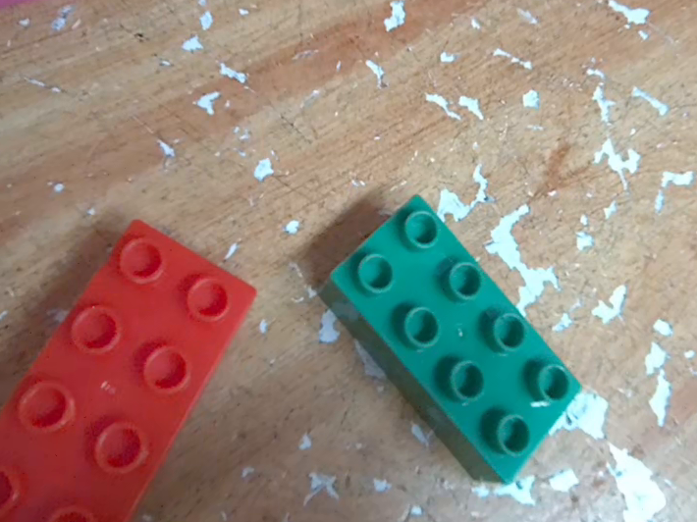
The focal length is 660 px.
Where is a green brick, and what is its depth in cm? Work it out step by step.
Location: (415, 297)
Opposite edges: (367, 240), (539, 445)
Size in pixels = √((539 − 367)² + (445 − 240)²) = 268 px
True size ≈ 6.2 cm
Depth = focal length × true size ÷ size in pixels = 660 × 6.2 ÷ 268 = 15.3 cm
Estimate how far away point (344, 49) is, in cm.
19.9
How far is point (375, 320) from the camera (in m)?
0.159
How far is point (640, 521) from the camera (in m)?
0.185
